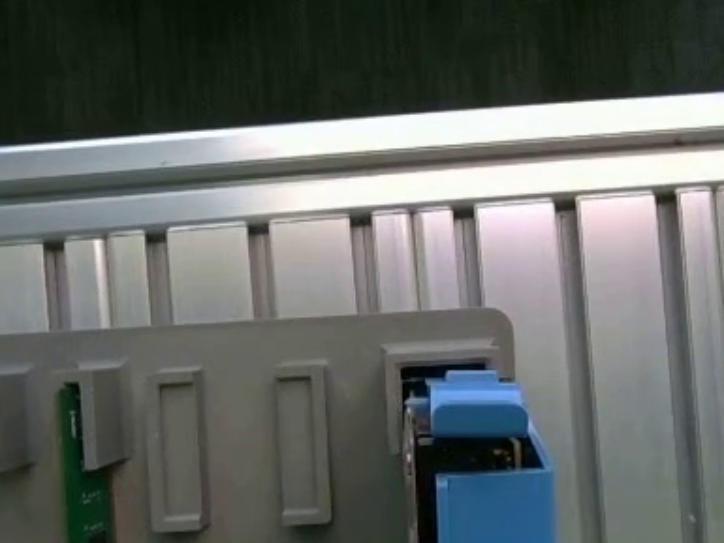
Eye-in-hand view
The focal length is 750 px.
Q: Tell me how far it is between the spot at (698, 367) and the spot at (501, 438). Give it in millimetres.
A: Around 182 millimetres, point to point.
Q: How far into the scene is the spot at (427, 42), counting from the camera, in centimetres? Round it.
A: 114 centimetres from the camera.
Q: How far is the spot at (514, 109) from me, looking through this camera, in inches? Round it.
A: About 11 inches.
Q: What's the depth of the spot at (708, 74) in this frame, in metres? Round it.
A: Looks like 1.11 metres.
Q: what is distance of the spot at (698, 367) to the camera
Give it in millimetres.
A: Somewhere near 276 millimetres.
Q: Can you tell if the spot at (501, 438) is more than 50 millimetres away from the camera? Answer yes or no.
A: Yes.
